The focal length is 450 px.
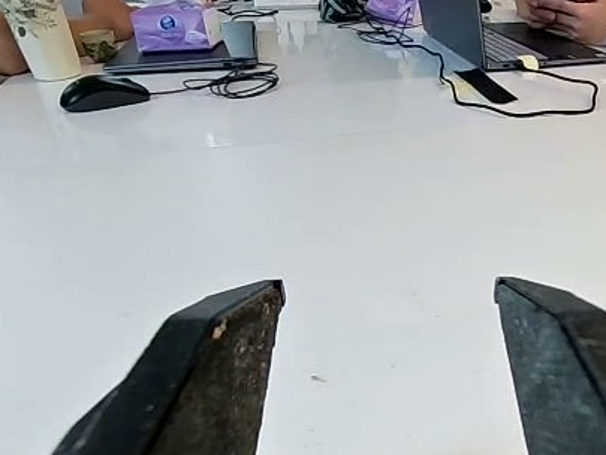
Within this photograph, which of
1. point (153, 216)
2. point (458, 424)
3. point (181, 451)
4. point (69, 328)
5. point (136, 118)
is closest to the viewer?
point (181, 451)

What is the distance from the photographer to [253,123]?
2.037ft

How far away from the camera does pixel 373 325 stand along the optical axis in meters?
0.287

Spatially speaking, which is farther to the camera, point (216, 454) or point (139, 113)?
point (139, 113)

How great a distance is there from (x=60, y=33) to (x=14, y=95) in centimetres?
11.7

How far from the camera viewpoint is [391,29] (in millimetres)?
1080

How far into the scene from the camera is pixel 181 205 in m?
0.445

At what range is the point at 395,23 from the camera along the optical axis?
106.5 cm

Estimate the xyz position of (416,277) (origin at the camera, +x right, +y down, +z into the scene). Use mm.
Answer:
(84, 37, 324)

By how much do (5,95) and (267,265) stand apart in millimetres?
646

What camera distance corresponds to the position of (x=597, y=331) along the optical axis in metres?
0.061

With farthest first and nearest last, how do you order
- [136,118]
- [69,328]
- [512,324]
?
[136,118], [69,328], [512,324]

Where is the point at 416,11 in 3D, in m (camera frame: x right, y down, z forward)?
(0.254, -0.477, 1.017)

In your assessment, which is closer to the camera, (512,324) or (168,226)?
(512,324)

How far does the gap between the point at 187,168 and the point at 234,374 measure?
1.508 ft

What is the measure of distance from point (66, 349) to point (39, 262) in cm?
11.1

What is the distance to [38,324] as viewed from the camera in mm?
322

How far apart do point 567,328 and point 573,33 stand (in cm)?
98.1

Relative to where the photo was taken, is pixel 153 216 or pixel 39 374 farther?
pixel 153 216

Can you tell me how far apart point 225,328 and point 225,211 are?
14.14 inches

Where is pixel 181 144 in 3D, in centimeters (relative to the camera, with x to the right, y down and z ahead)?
(-13.9, -9.6, 57.5)

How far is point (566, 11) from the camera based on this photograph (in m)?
0.841

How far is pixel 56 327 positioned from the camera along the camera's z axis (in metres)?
0.317
